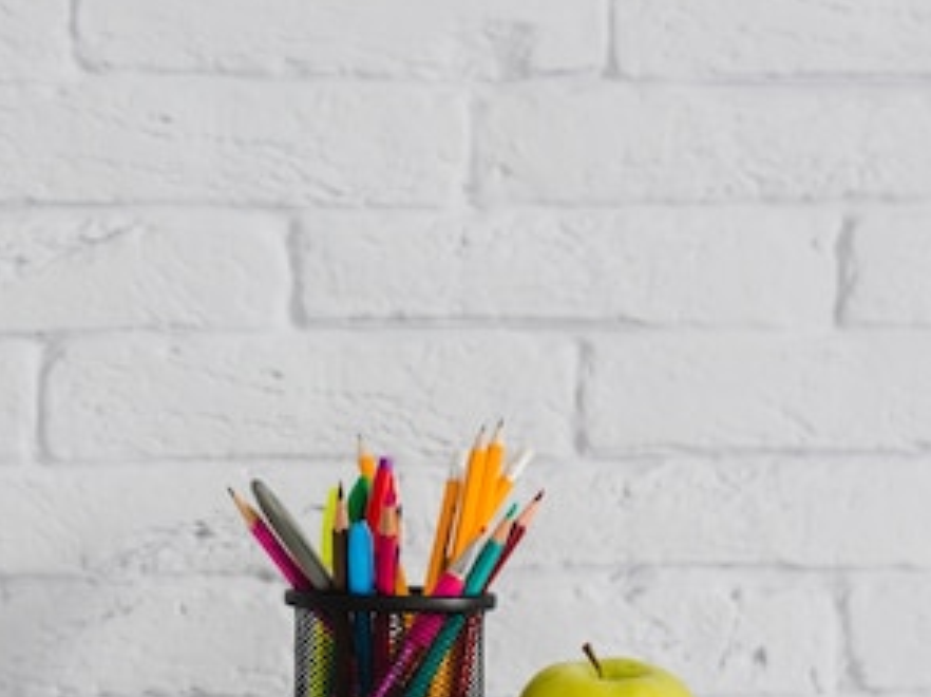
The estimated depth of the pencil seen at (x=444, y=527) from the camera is 4.7 feet.
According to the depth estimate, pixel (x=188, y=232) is 5.1 feet from the camera.
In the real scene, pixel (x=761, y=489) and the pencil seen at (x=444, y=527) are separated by 0.7 feet, point to point.
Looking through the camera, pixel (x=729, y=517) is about 5.1 feet away.
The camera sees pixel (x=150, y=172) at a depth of 5.1 feet.
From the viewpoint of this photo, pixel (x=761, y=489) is 5.1 feet away.
